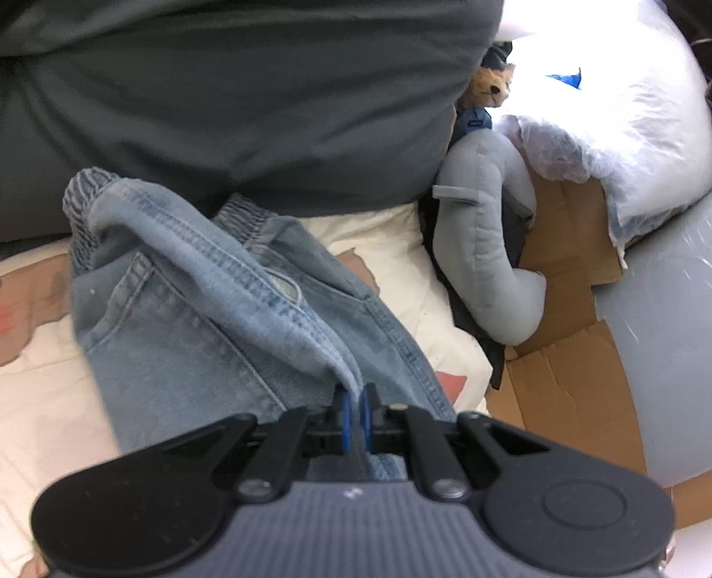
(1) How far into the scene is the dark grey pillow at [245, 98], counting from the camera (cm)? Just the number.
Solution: 23.2
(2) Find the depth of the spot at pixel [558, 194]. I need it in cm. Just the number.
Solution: 46.0
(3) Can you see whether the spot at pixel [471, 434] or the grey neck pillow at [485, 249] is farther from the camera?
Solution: grey neck pillow at [485, 249]
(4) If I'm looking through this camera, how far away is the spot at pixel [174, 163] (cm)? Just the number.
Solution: 24.2
